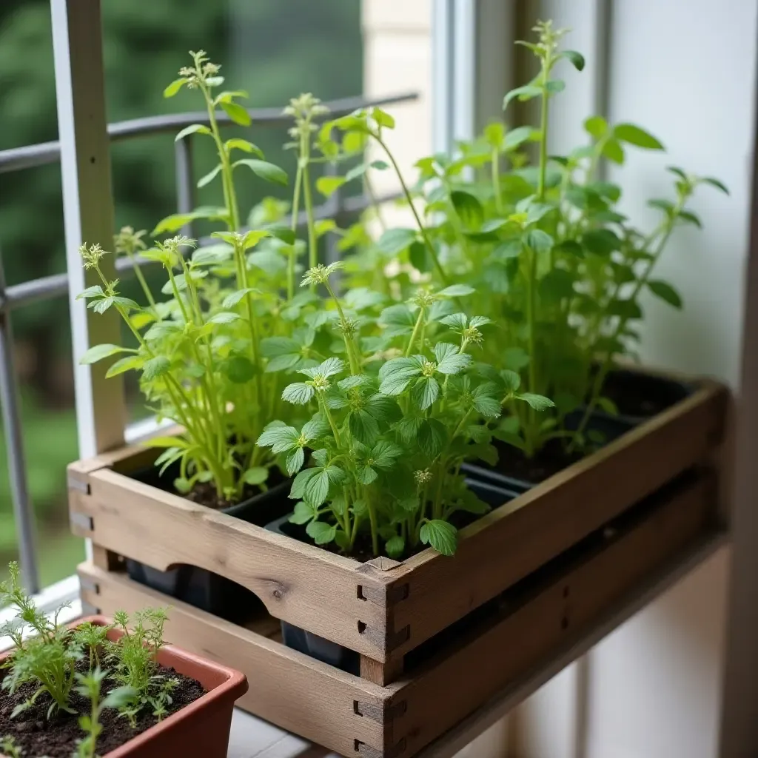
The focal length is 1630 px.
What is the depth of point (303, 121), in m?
1.178
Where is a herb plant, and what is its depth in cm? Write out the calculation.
Pixel: (534, 249)
Opposite edges: (522, 42), (600, 440)
Span in the image = √((600 − 522)² + (440 − 42)²) = 406 px
Physical span ≈ 32.2 cm
Depth = focal length × physical span ÷ span in the image = 1630 × 32.2 ÷ 406 = 129.3 cm
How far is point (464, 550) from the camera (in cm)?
109.9
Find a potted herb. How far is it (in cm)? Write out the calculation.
Pixel: (215, 335)
Opposite edges: (196, 604), (215, 66)
Span in the image = √((215 − 196)² + (604 − 66)²) = 538 px
Physical span ≈ 38.7 cm
Depth = focal length × physical span ÷ span in the image = 1630 × 38.7 ÷ 538 = 117.3 cm
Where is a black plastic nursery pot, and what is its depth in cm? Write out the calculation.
Pixel: (327, 645)
Opposite edges: (286, 645), (486, 481)
Span in the image = √((486 − 286)² + (645 − 481)²) = 259 px
Physical span ≈ 17.7 cm
Depth = focal length × physical span ÷ span in the image = 1630 × 17.7 ÷ 259 = 111.4 cm
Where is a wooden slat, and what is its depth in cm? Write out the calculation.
Pixel: (554, 514)
Opposite edges: (393, 621), (727, 397)
Span in the image = √((727 − 393)² + (621 − 397)²) = 402 px
Physical span ≈ 29.5 cm
Depth = focal length × physical span ÷ span in the image = 1630 × 29.5 ÷ 402 = 119.6 cm
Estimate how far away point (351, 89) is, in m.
1.553
